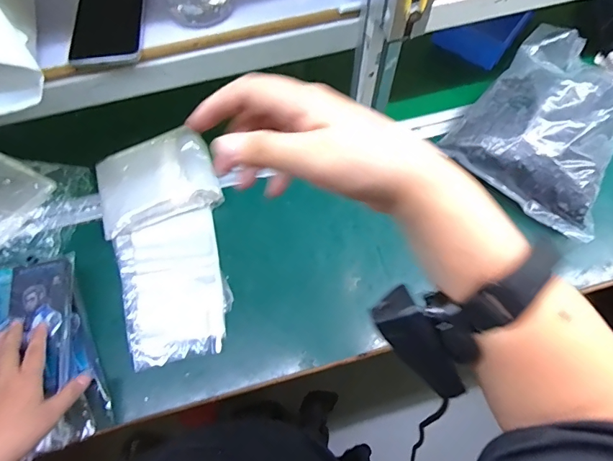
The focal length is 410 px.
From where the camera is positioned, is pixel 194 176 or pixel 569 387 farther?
pixel 194 176

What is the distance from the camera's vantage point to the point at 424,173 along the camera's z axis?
0.730ft

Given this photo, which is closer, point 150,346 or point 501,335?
point 501,335

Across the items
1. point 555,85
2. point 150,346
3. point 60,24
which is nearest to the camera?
point 60,24

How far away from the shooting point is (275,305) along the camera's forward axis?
1.872 ft

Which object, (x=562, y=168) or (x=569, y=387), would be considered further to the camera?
(x=562, y=168)

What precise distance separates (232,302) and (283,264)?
0.089 m

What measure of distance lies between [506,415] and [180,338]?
413mm

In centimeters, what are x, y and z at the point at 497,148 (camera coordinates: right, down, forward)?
(27.1, -11.7, 58.5)

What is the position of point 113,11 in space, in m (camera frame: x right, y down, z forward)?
(-0.241, -0.272, 0.514)

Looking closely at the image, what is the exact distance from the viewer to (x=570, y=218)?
1.894 feet

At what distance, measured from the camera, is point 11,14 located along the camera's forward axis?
42.4 centimetres

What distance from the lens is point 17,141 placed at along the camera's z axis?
736 mm

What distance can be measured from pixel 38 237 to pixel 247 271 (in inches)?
12.29

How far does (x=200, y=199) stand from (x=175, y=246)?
0.078 metres

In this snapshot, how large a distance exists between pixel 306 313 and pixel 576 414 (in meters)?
0.380

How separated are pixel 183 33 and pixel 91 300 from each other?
377mm

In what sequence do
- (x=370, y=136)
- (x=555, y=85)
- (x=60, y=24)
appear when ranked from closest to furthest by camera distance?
(x=370, y=136)
(x=60, y=24)
(x=555, y=85)

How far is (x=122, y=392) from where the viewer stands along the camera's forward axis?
51.6 cm

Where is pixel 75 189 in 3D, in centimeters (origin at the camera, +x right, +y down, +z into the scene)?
(-35.0, -6.3, 62.6)

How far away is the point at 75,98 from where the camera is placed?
47.5 cm

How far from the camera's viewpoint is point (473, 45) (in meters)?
0.710

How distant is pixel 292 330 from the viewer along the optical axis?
1.850 feet
